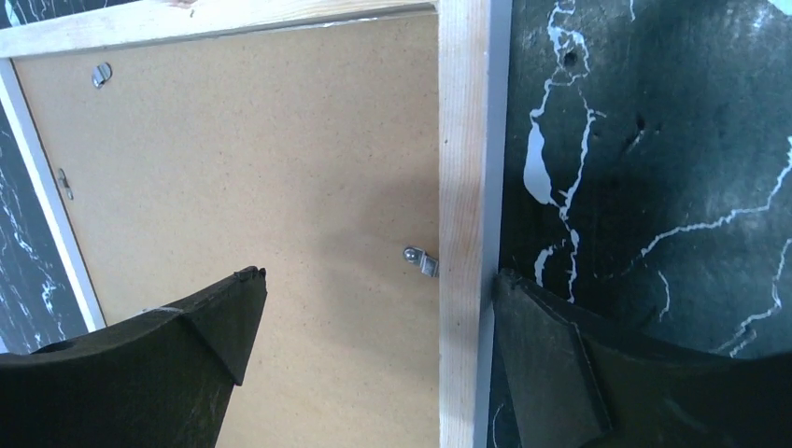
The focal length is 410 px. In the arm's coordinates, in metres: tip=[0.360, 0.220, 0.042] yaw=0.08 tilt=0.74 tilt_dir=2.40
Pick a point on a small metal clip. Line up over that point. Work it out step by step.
Small metal clip: pixel (417, 256)
Going straight down, the gripper lands at: (404, 255)
Offset right in the image ~ 0.006 m
Offset up in the image ~ 0.002 m
Image right, in the arm's axes = (cos(yaw), sin(yaw)) = (cos(0.08), sin(0.08)) = (0.997, 0.080)
Image up, in the arm's axes = (-sin(yaw), cos(yaw)) = (-0.080, 0.997)
Move = offset right * image right + offset up * image up = 0.006 * (0.997, 0.080) + 0.002 * (-0.080, 0.997) = (0.006, 0.002) m
Goal = tip + move = (0.360, 0.220) + (0.006, 0.002) = (0.366, 0.222) m
Distance to move = sqrt(0.006**2 + 0.002**2) = 0.006 m
Lined up before the move (within 0.02 m)? 0.006 < 0.02, so yes
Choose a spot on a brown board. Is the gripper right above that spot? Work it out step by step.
Brown board: pixel (246, 153)
Going straight down, the gripper lands at: (404, 255)
Offset right in the image ~ -0.085 m
Offset up in the image ~ 0.035 m
Image right, in the arm's axes = (cos(yaw), sin(yaw)) = (cos(0.08), sin(0.08)) = (0.997, 0.080)
Image up, in the arm's axes = (-sin(yaw), cos(yaw)) = (-0.080, 0.997)
Move = offset right * image right + offset up * image up = -0.085 * (0.997, 0.080) + 0.035 * (-0.080, 0.997) = (-0.088, 0.028) m
Goal = tip + move = (0.360, 0.220) + (-0.088, 0.028) = (0.272, 0.248) m
Distance to move = sqrt((-0.088)**2 + 0.028**2) = 0.092 m
Lined up (within 0.02 m)? 0.092 >= 0.02, so no
